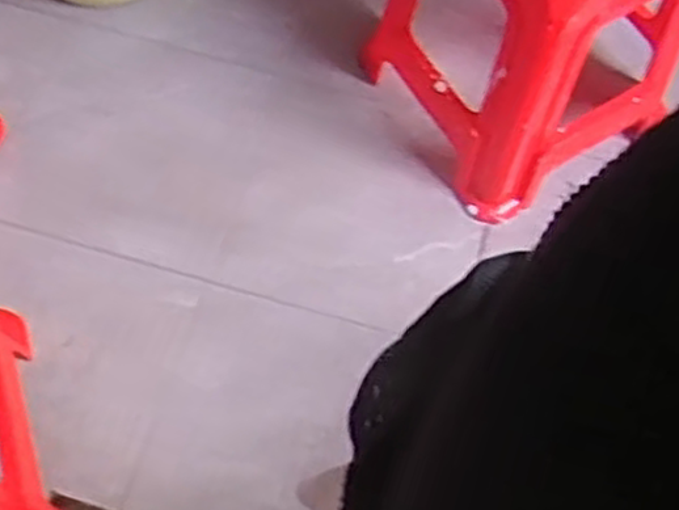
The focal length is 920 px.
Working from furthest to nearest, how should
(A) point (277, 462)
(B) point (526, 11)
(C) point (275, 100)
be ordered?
(C) point (275, 100) > (A) point (277, 462) > (B) point (526, 11)

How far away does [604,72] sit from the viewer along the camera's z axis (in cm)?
168.9

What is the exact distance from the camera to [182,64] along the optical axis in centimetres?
153.6

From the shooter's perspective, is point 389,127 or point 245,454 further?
point 389,127

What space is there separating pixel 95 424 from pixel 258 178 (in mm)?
447

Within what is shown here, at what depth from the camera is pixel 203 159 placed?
1483 mm

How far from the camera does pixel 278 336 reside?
138.4cm

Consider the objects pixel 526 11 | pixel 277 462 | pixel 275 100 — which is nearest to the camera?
pixel 526 11

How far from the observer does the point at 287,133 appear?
4.964 feet

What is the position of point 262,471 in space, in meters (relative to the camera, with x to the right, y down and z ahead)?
(-0.107, 0.301, 1.317)

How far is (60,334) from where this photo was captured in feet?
4.530

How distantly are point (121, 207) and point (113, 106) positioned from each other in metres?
0.186

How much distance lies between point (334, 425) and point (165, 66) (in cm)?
66.3

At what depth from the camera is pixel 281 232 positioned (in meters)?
1.438

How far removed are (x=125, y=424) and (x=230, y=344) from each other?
18.5 cm

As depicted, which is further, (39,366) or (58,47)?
(58,47)

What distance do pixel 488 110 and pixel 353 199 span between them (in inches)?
10.72

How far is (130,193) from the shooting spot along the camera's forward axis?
1.455 m

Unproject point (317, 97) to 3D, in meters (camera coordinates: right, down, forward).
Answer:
(-0.037, -0.271, 1.561)

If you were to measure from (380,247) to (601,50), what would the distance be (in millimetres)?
572

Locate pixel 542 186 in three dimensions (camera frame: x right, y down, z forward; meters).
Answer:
(0.326, -0.110, 1.470)

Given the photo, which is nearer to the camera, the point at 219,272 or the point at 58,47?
the point at 219,272

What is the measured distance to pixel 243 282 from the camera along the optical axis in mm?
1411
